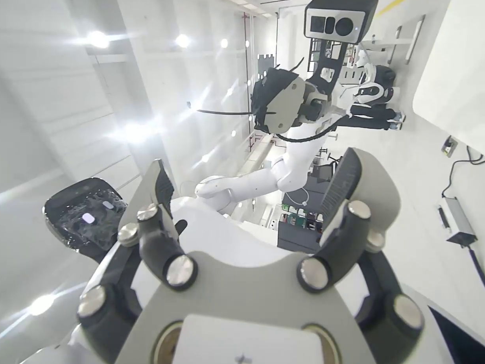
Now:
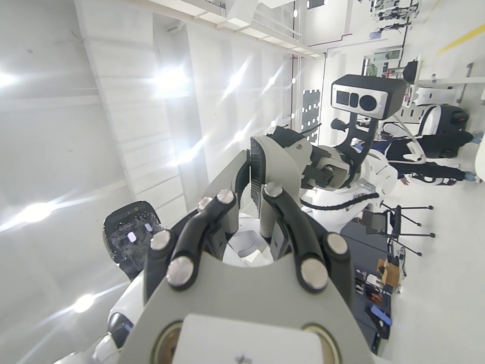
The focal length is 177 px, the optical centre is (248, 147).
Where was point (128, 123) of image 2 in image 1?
[45, 96]
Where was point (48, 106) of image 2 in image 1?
out of view
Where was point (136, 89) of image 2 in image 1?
[46, 49]
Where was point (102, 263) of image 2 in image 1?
[53, 261]
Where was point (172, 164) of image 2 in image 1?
[119, 144]
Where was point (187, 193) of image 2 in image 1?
[144, 173]
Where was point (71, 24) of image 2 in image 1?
out of view
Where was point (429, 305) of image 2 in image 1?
hidden
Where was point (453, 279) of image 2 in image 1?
hidden
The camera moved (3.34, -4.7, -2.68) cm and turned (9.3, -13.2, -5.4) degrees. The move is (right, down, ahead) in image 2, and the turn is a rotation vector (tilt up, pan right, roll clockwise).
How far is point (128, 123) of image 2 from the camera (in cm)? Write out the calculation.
In image 1: (45, 96)
Lens distortion: small
Without the rotation = (45, 96) rotated by (-9.3, 13.2, 5.4) degrees = (128, 120)
Disparity in y = 120 - 123 = -3 px, too small to triangulate
Depth by eye ~ 287.0 cm
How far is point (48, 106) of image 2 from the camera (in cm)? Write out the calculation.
In image 1: out of view, so can't triangulate
Depth by eye ~ 233.8 cm
